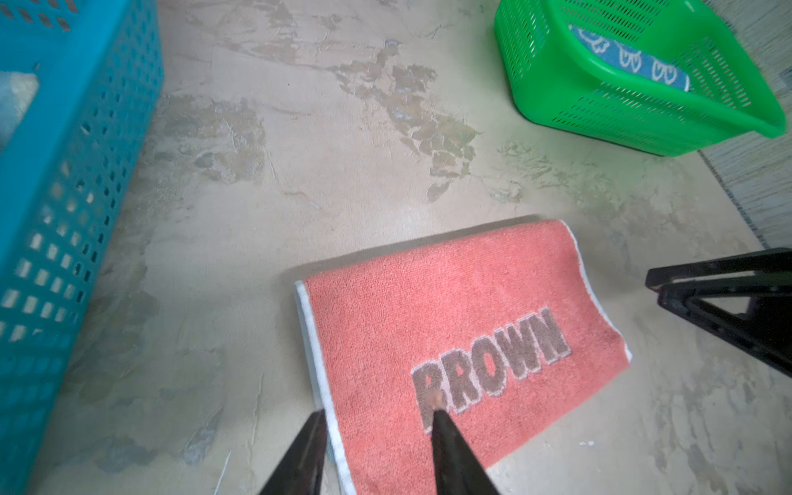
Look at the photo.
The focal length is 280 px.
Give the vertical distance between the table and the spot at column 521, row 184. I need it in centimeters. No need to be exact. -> 0 centimetres
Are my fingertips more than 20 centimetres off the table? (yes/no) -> No
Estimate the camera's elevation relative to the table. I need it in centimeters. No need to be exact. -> 21 centimetres
